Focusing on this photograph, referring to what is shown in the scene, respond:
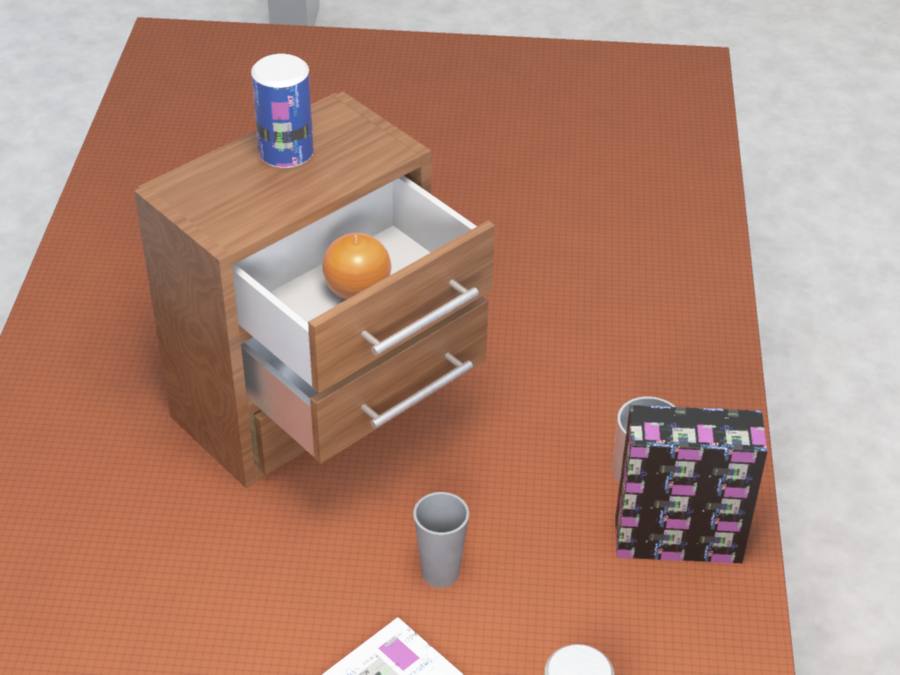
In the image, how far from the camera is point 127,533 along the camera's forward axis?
1900mm

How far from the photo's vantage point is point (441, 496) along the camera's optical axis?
5.937 feet

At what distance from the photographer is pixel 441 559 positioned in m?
1.800

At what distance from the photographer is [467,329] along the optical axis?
1.867 m

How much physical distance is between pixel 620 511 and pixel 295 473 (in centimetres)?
42.5

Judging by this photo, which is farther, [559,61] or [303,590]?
[559,61]

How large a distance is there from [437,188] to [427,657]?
3.012 feet

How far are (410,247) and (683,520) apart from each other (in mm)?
472

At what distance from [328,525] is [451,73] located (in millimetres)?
1035

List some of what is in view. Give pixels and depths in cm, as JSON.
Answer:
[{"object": "cup", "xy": [440, 536], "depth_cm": 176.5}, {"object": "box", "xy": [689, 483], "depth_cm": 178.3}]

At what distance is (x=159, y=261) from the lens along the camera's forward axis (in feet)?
6.002

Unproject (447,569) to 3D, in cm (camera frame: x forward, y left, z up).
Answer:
(181.9, 0.3, -27.6)

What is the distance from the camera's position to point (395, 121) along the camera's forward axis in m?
2.557

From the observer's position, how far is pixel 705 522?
5.996 ft

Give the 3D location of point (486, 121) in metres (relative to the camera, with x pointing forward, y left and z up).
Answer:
(2.560, -0.061, 0.361)

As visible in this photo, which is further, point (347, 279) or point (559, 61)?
point (559, 61)

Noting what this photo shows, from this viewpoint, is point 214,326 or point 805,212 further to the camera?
point 805,212

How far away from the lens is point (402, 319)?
1.753 m
